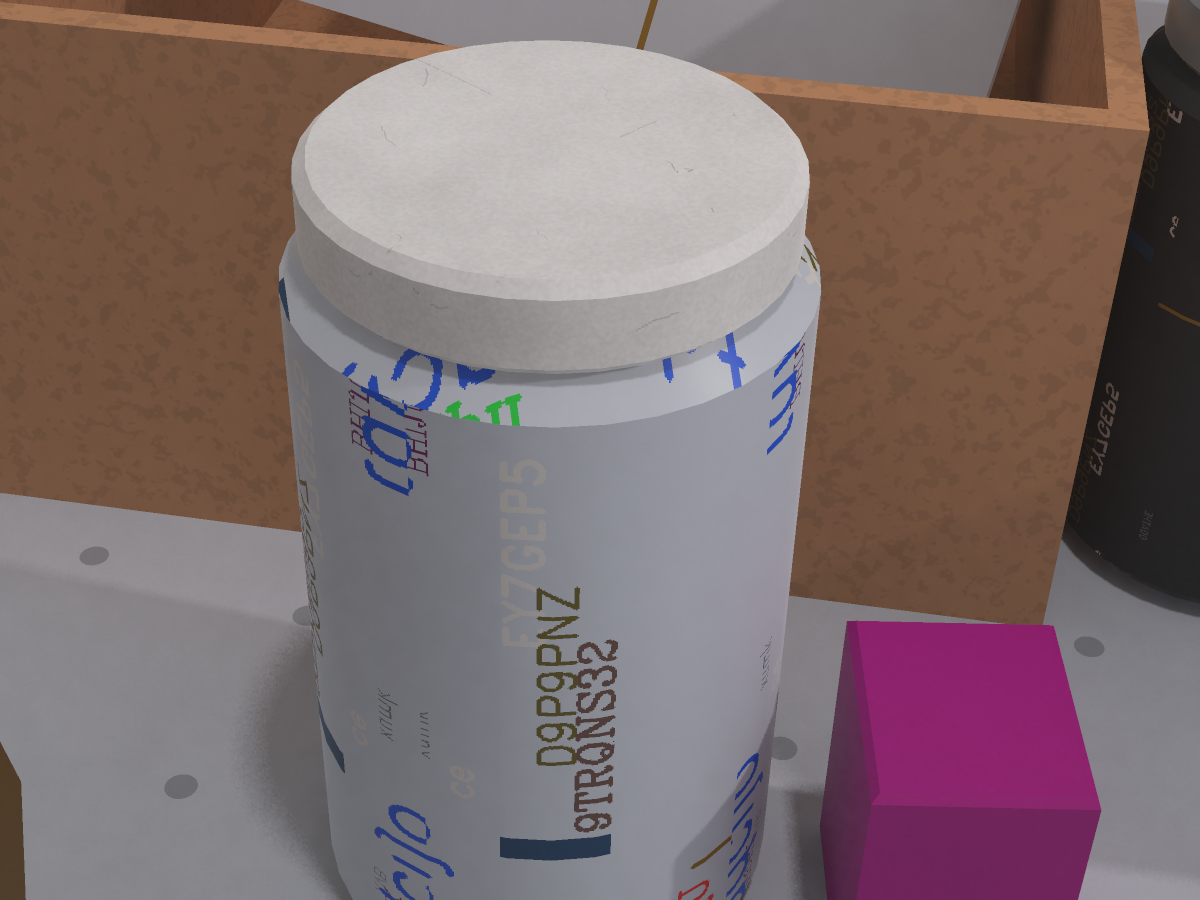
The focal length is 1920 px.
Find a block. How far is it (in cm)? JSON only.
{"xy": [955, 767], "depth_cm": 30.6}
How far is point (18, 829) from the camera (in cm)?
22.6
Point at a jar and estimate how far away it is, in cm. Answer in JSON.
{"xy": [548, 467], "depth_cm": 26.1}
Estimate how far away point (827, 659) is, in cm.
40.6
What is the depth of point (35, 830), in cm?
36.5
